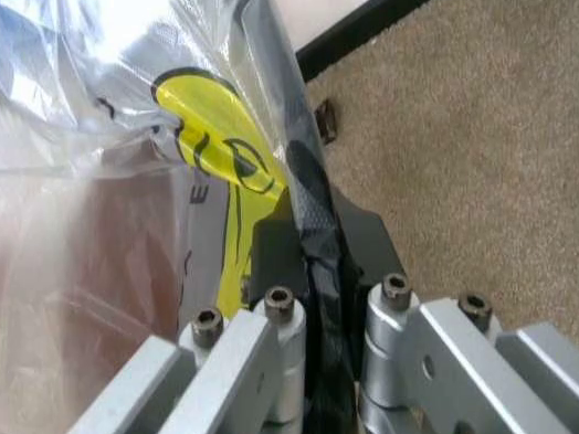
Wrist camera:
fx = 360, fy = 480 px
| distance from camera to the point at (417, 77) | 47.2cm |
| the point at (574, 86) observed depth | 38.2cm |
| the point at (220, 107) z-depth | 11.6cm |
